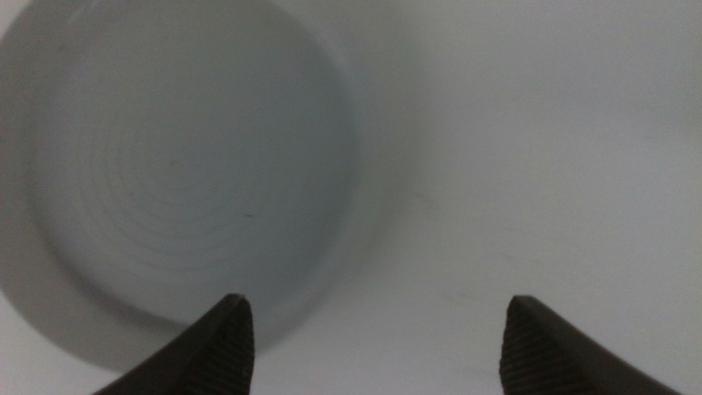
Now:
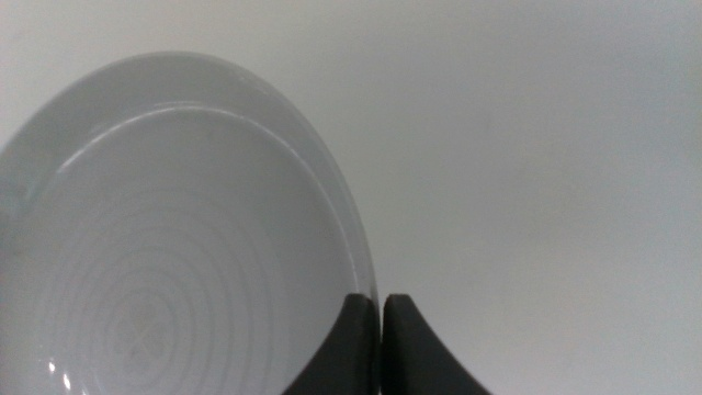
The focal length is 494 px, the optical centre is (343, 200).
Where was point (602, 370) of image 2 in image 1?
out of view
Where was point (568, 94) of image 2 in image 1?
[537, 183]
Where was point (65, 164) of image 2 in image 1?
out of view
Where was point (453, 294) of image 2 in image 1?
out of view
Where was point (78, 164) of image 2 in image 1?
out of view
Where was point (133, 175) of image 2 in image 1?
out of view
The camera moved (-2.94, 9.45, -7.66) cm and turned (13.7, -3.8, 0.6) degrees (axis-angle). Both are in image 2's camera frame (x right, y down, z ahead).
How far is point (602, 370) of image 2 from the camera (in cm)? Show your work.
In image 1: out of view, so can't triangulate
Estimated depth ≈ 22.3 cm
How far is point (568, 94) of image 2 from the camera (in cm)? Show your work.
In image 1: (537, 183)
Lens distortion: small
Without the rotation = (537, 183) rotated by (-13.7, 3.8, -0.6) degrees = (581, 302)
Shift in y = 302 − 94 = 208 px
Pixels from centre = 302 − 200 = 102 px
Depth = (focal length × move down − pixels from centre × move ahead) ÷ shift = (494 × 9.45 − 102 × (-7.66)) ÷ 208 = (4668.3 − (-781.32)) ÷ 208 = 5449.62 ÷ 208 = 26.2 cm
